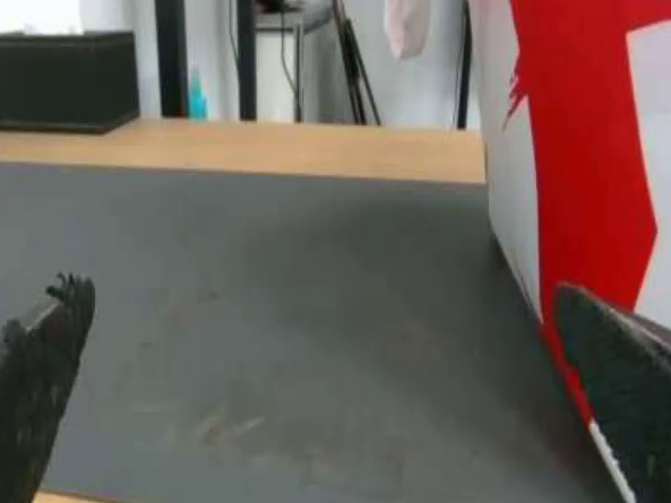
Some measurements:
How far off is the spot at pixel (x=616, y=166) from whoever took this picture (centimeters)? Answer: Maybe 20.1 cm.
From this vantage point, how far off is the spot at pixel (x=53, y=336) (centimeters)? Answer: Somewhere near 9.9 cm.
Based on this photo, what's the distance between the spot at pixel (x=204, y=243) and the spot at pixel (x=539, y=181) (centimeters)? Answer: 26.0 cm or so.
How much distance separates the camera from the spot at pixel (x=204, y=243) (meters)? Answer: Somewhere near 0.420 m.
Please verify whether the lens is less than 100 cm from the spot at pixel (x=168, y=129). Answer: yes
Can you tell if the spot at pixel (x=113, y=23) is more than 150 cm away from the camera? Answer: no
